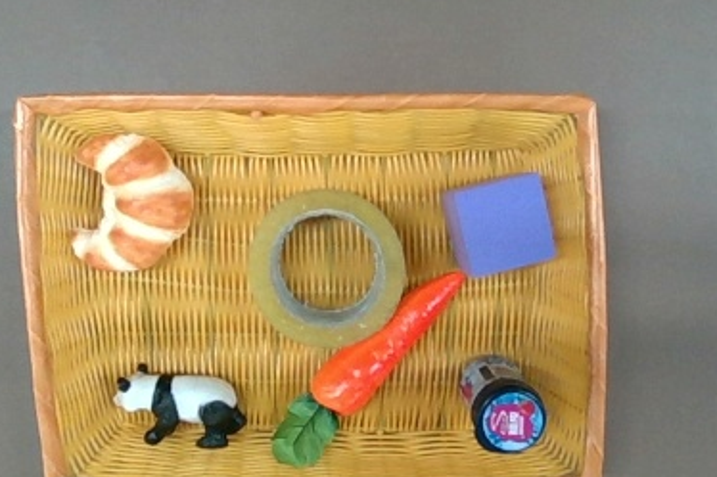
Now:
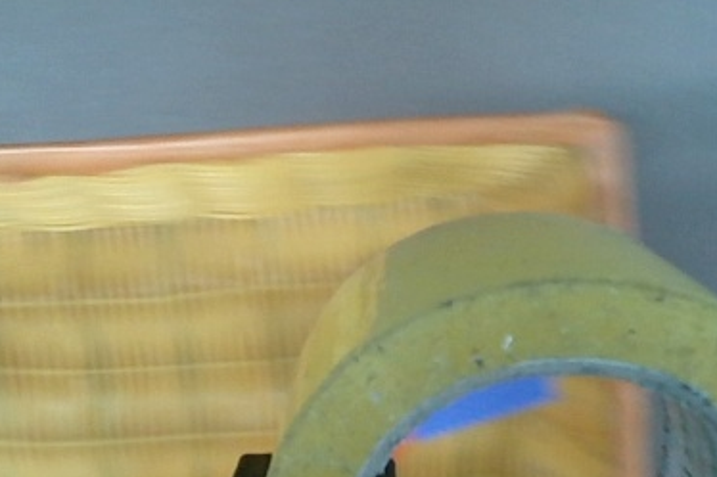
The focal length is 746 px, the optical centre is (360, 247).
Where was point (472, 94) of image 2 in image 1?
[514, 93]
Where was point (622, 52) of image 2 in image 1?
[604, 74]
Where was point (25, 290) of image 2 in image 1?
[238, 193]
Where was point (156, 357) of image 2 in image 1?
[312, 240]
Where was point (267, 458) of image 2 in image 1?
on the gripper
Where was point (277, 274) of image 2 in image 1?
[391, 193]
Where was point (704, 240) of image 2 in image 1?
[652, 191]
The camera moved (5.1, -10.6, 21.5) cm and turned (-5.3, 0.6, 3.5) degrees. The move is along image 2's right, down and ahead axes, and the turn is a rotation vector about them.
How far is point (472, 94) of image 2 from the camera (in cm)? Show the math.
Same point in image 1: (514, 93)
Lens distortion: small
Without the rotation = (514, 93) rotated by (5.3, -0.6, -3.5) degrees = (497, 11)
Shift in y = 11 - 94 = -83 px
Pixels from centre = 11 - 247 = -236 px
Depth = (focal length · move down - pixels from centre · move ahead) / shift = (746 · (-10.6) - (-236) · 21.5) / (-83) = (-7907.6 - (-5074)) / (-83) = -2833.6 / (-83) = 34.1 cm
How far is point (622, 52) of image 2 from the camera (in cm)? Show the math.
Same point in image 1: (604, 74)
Lens distortion: small
Without the rotation = (604, 74) rotated by (5.3, -0.6, -3.5) degrees = (588, -15)
Shift in y = -15 - 52 = -67 px
Pixels from centre = -15 - 247 = -262 px
Depth = (focal length · move down - pixels from centre · move ahead) / shift = (746 · (-10.6) - (-262) · 21.5) / (-67) = (-7907.6 - (-5633)) / (-67) = -2274.6 / (-67) = 33.9 cm
